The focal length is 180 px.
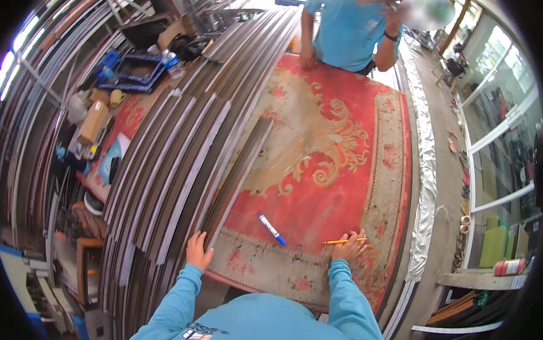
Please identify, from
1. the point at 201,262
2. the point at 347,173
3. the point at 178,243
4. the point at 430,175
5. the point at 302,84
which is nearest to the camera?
the point at 201,262

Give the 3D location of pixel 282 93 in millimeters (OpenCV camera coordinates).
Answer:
(54, -376, 858)

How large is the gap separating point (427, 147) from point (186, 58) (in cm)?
233.4

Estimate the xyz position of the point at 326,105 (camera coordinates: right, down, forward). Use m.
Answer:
(0.270, -0.308, 0.827)

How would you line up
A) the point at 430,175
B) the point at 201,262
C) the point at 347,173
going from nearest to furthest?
1. the point at 201,262
2. the point at 347,173
3. the point at 430,175

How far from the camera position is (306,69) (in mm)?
903

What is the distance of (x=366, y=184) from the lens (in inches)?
27.42

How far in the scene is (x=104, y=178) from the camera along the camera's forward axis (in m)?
0.722

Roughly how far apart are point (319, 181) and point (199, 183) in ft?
1.508

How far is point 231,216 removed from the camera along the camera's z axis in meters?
0.681

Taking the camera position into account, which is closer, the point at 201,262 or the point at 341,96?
the point at 201,262

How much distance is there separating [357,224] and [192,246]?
615 mm

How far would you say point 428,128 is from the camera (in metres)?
1.565

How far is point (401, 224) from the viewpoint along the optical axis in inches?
24.88

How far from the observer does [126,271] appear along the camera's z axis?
495 mm

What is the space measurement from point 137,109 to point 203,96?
56.4 cm

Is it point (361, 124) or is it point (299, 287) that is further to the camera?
point (361, 124)

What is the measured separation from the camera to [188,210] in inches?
23.98

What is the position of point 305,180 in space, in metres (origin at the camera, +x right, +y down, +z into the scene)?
(0.135, 0.041, 0.719)

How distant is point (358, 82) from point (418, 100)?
1.776m

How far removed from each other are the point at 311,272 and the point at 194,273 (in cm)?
40.8

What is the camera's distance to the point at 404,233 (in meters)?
1.214

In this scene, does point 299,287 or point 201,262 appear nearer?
point 201,262
